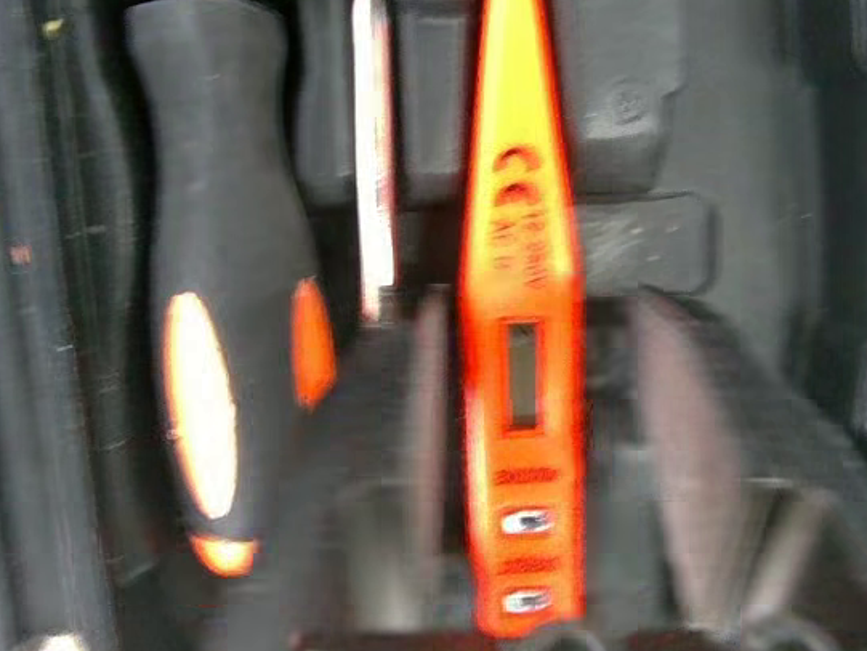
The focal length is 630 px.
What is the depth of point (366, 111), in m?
0.091
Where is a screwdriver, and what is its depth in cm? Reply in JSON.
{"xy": [239, 311], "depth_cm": 8.2}
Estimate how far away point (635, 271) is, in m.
0.114
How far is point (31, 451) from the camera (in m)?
0.078
